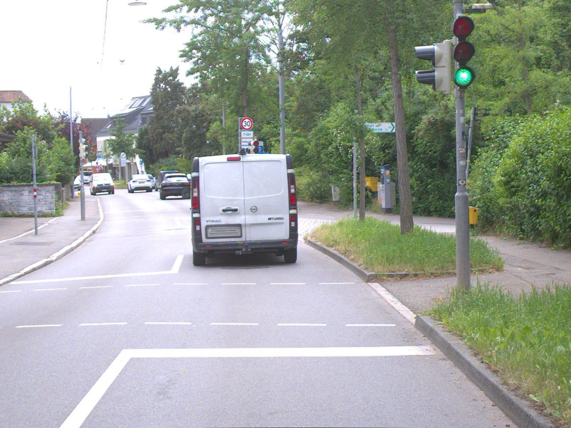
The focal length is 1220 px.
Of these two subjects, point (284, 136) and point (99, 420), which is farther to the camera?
point (284, 136)

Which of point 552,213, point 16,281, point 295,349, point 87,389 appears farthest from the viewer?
point 552,213

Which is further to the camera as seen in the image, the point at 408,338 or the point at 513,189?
the point at 513,189

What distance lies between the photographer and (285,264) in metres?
21.3

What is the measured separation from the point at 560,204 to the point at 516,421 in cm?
1528

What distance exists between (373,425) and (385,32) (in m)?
13.4

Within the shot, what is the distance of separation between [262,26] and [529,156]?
3491 centimetres

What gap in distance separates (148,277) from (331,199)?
3812cm

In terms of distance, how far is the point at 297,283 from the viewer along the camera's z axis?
1735cm

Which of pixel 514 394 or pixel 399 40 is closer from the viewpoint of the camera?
pixel 514 394

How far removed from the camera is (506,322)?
419 inches

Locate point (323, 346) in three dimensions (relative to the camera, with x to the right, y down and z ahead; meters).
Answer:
(0.34, 1.19, 11.01)

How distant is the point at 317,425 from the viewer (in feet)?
25.4

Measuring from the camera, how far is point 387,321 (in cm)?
1289

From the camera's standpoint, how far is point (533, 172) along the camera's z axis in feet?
81.5

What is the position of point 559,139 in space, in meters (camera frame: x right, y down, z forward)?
(5.22, -1.41, 23.21)

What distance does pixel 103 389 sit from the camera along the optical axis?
885 centimetres

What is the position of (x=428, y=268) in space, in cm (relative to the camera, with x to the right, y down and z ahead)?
(203, 77, 1739)

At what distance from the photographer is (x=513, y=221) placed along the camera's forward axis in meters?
28.1

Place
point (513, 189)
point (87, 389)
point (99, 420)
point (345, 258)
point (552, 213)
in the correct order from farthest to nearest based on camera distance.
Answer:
point (513, 189) > point (552, 213) > point (345, 258) > point (87, 389) > point (99, 420)

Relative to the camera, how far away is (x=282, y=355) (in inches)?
413

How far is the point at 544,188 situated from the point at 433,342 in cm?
1296

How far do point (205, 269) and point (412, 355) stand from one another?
417 inches
